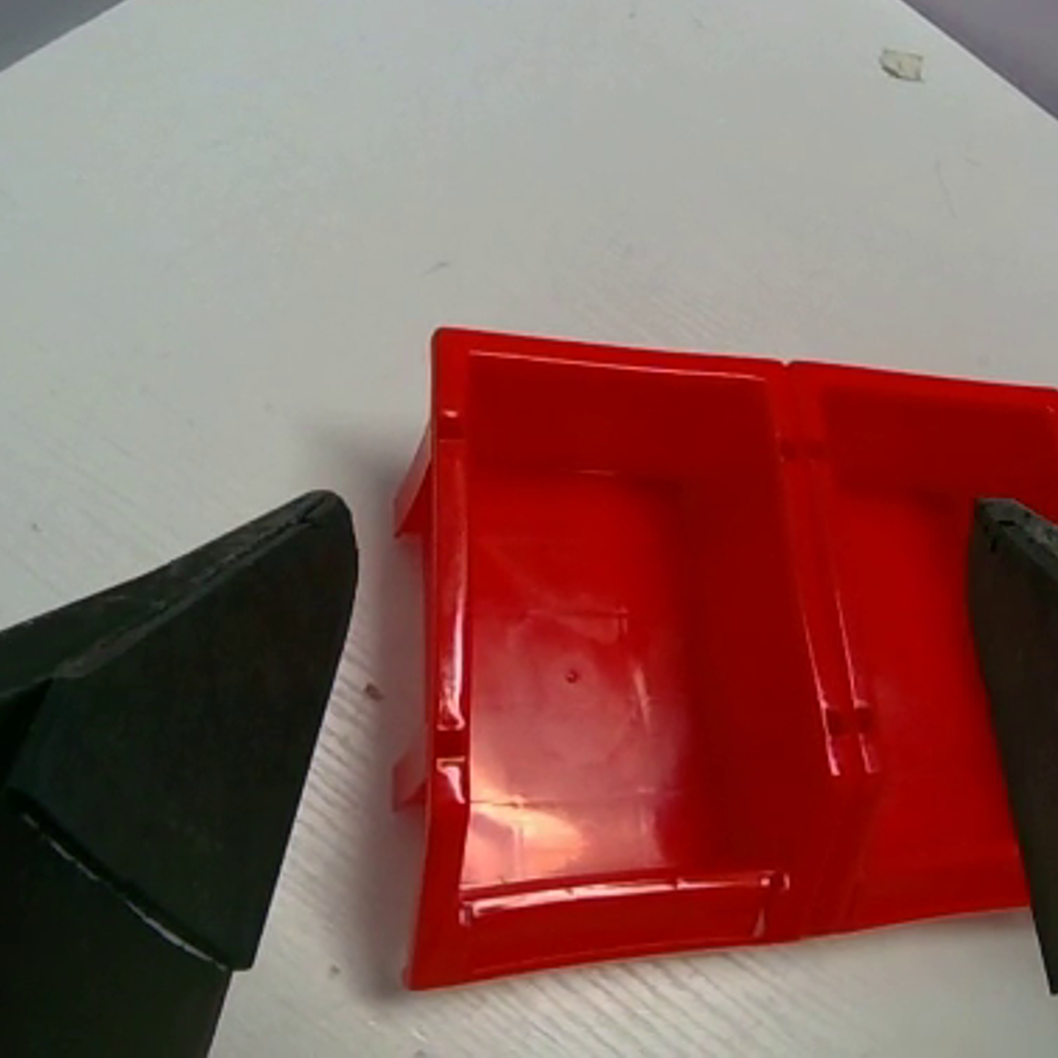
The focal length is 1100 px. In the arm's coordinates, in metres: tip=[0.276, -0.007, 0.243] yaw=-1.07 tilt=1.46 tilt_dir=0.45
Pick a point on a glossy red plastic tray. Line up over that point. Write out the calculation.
Glossy red plastic tray: pixel (605, 639)
Spot straight below the gripper: (359, 825)
Error right in the image ~ 0.072 m
Error up in the image ~ 0.068 m
Image right, in the arm's axes = (cos(yaw), sin(yaw)) = (cos(-1.07), sin(-1.07)) = (0.480, -0.877)
Image up, in the arm's axes = (-sin(yaw), cos(yaw)) = (0.877, 0.480)
Move = error right * image right + error up * image up = 0.072 * (0.480, -0.877) + 0.068 * (0.877, 0.480) = (0.094, -0.031) m
Goal = tip + move = (0.276, -0.007) + (0.094, -0.031) = (0.370, -0.038) m
Distance to move = sqrt(0.094**2 + (-0.031)**2) = 0.099 m
Lined up before the move (within 0.02 m)? 0.099 >= 0.02, so no
